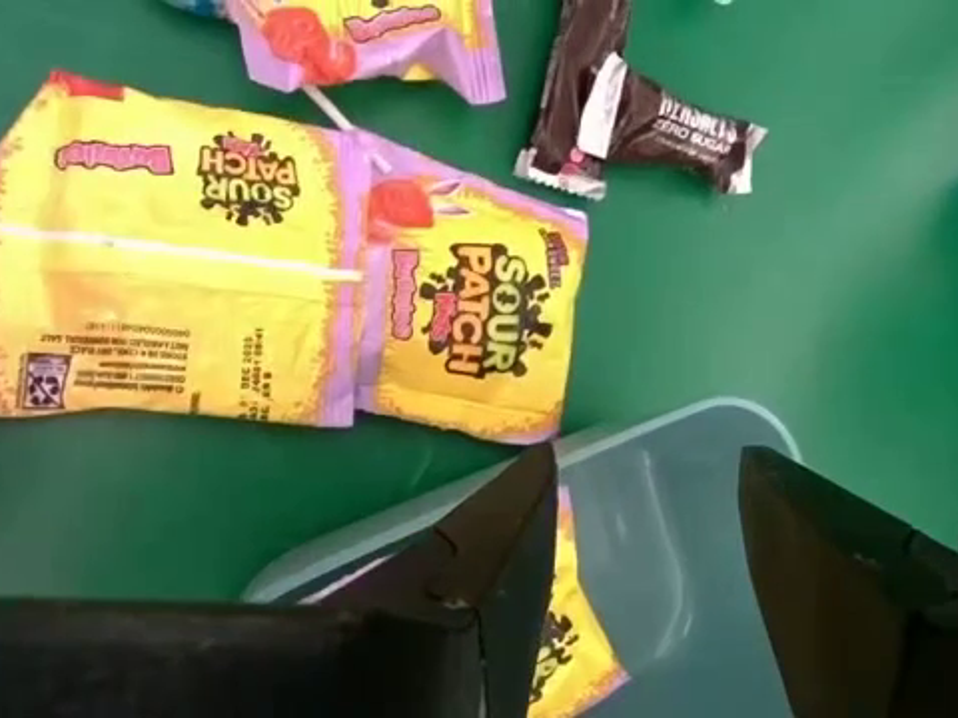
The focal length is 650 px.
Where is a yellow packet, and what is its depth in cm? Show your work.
Location: (164, 286)
Endpoints: (158, 409), (178, 103)
Apparent span = √((178 - 158)² + (409 - 103)²) = 307 px
Physical span ≈ 7.5 cm
Distance from the camera = focal length × physical span / apparent span = 650 × 7.5 / 307 = 15.9 cm
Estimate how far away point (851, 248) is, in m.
0.281
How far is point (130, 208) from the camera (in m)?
0.150
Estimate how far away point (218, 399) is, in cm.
15.6
